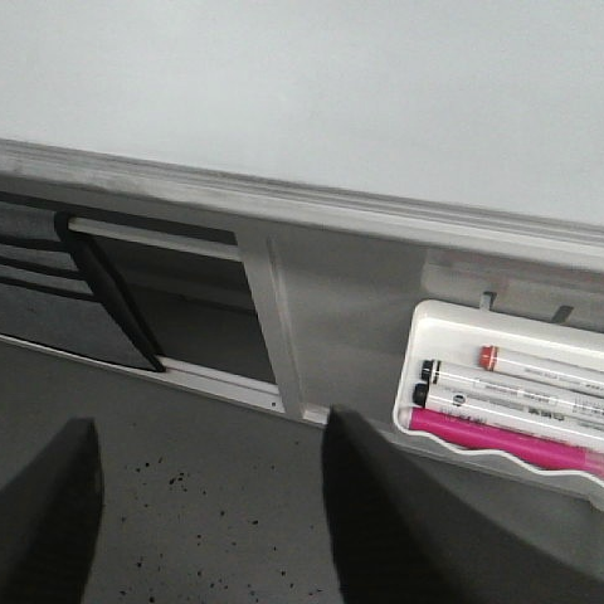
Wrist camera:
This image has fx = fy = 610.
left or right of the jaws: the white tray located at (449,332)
right

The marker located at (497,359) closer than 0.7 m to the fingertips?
yes

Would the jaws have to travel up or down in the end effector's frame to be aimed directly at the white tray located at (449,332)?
down

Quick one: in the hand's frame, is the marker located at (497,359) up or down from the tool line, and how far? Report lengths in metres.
0.097 m down

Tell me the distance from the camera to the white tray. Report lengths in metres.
about 0.380 m

